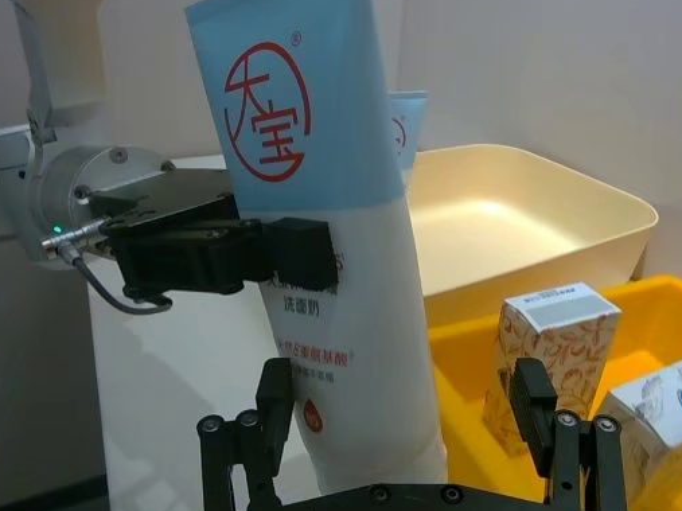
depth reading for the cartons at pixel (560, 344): 29 cm
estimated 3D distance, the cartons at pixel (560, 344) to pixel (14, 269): 78 cm
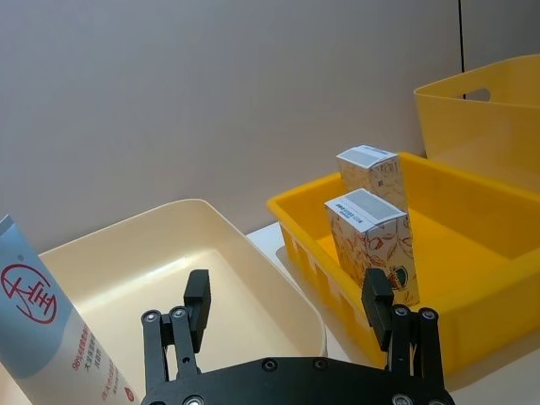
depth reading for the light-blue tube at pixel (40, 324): 19 cm
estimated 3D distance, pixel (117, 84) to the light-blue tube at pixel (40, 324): 29 cm
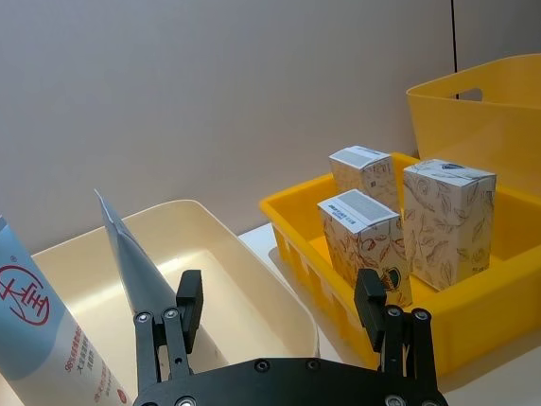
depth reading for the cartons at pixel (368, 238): 25 cm
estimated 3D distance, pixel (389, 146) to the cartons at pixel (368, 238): 36 cm
